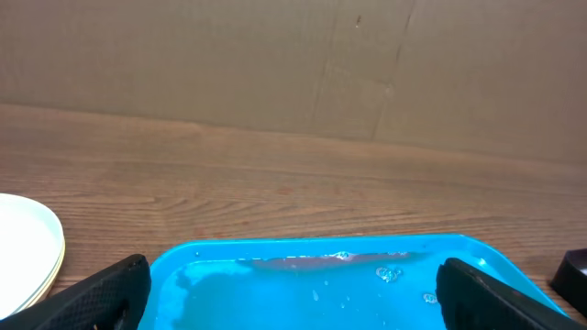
front-most of the point at (37, 154), the point at (351, 43): point at (37, 154)
the point at (189, 221) observed depth (centimetres): 35.2
the point at (348, 244) vs the point at (285, 60) farther: point at (285, 60)
the point at (109, 126) vs the point at (437, 269) closest: point at (437, 269)
Euclidean distance the point at (285, 60) to the point at (189, 221) (centimetres): 36.1
